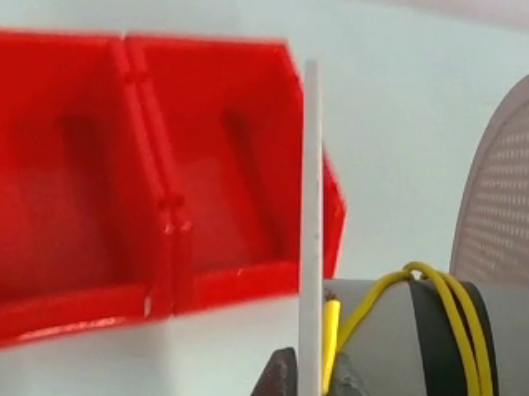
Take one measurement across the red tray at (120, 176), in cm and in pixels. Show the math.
Physical size ≈ 18.1 cm
Edges: (100, 36), (144, 321)
Size in the image = √((144 - 100)² + (321 - 36)²) = 288 px
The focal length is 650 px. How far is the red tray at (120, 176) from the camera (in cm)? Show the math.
Depth = focal length · physical size / size in the image = 650 · 18.1 / 288 = 40.9 cm
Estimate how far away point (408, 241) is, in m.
0.56
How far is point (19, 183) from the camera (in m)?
0.43
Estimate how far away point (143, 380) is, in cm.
42.3
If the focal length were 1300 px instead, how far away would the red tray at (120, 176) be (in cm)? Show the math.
Depth = focal length · physical size / size in the image = 1300 · 18.1 / 288 = 81.7 cm
